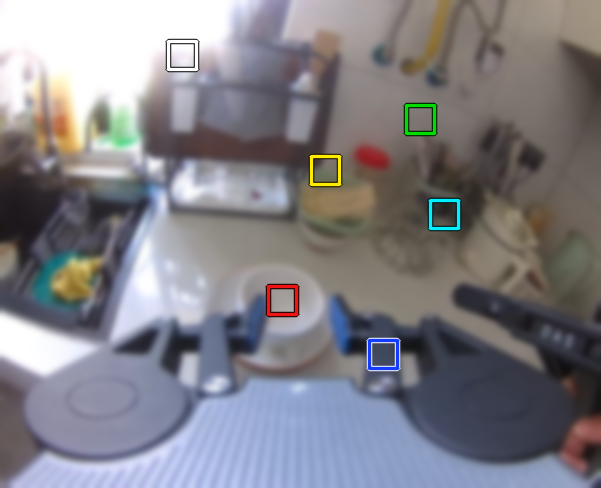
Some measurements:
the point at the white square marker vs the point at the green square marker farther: point at the green square marker
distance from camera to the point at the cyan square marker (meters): 0.782
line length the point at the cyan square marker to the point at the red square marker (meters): 0.613
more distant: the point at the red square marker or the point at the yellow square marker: point at the yellow square marker
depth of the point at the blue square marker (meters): 0.073
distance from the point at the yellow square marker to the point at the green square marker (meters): 0.337
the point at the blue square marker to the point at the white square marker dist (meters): 0.535
